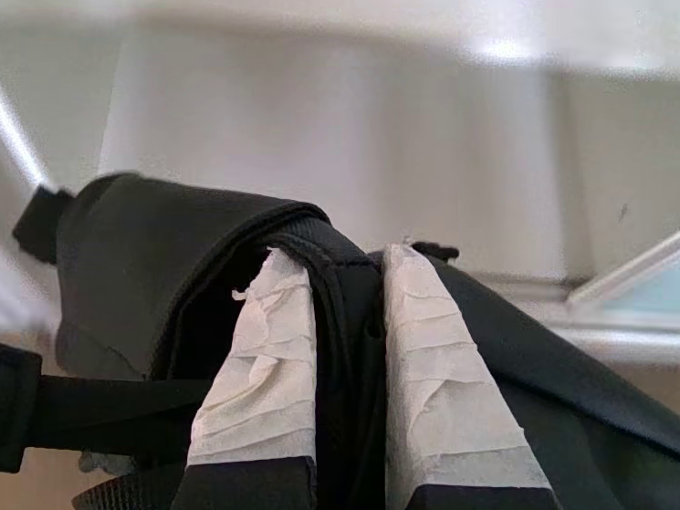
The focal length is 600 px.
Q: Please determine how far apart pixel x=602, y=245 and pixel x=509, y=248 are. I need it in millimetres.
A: 127
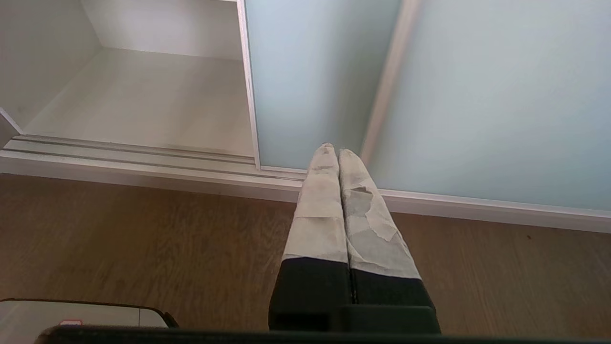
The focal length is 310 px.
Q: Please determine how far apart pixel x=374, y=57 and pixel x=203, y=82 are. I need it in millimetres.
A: 715
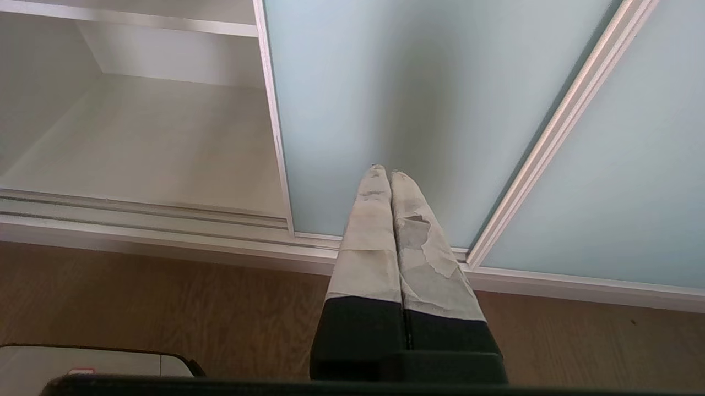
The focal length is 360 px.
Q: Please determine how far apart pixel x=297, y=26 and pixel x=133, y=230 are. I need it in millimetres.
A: 607
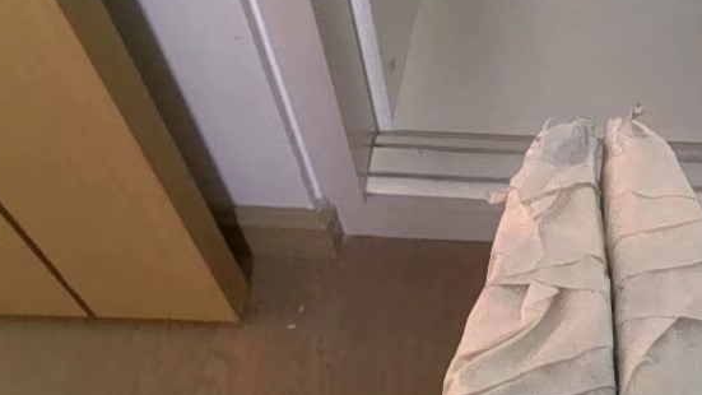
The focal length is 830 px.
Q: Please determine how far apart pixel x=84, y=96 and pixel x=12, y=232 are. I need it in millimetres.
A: 217
